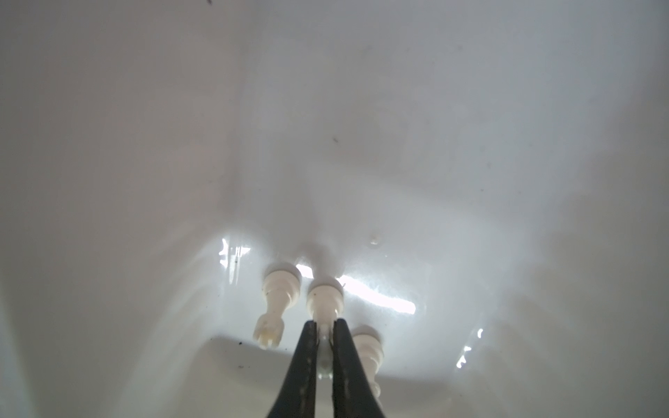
<question>Compute the depth of point column 233, row 272 in camera coordinates.
Options: 239 mm | 111 mm</question>
<answer>111 mm</answer>
<question>Depth of point column 381, row 215 from the viewer?
Options: 179 mm | 100 mm | 56 mm | 32 mm</question>
<answer>100 mm</answer>
<question>Distance, point column 246, row 130 to point column 233, row 272?
Options: 168 mm | 102 mm | 62 mm | 276 mm</question>
<answer>62 mm</answer>
<question>How much is the distance from point column 385, row 360 to point column 381, row 215?
Options: 139 mm | 80 mm</question>
<answer>80 mm</answer>
<question>Camera-to-point column 263, row 329 range?
Options: 89 mm | 26 mm | 163 mm | 48 mm</question>
<answer>89 mm</answer>
<question>Please tell me the depth of point column 339, row 143 as seen from the camera.
Options: 91 mm | 56 mm | 35 mm</question>
<answer>91 mm</answer>
<question>Point column 385, row 360: more than 300 mm from the lens or not?
Options: No | Yes</question>
<answer>No</answer>
